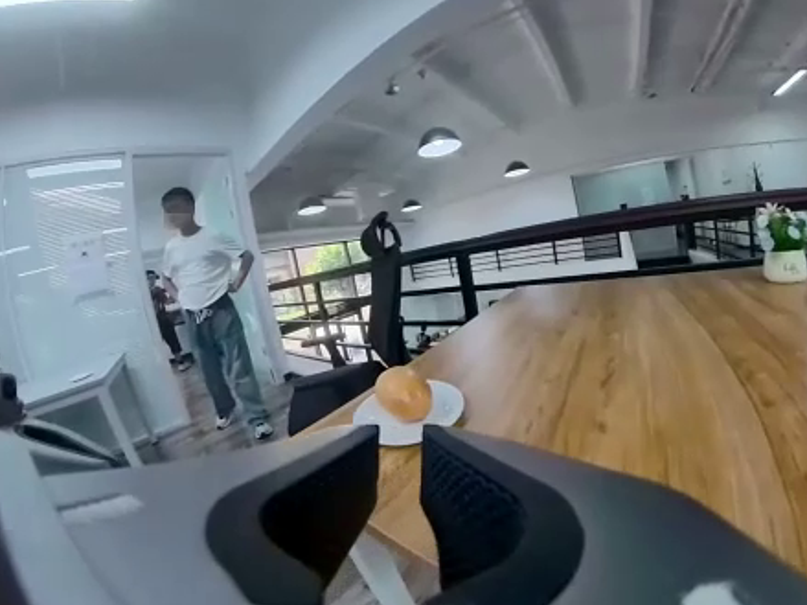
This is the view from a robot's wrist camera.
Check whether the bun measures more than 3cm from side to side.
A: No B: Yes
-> B
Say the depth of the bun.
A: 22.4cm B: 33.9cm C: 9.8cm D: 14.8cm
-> B
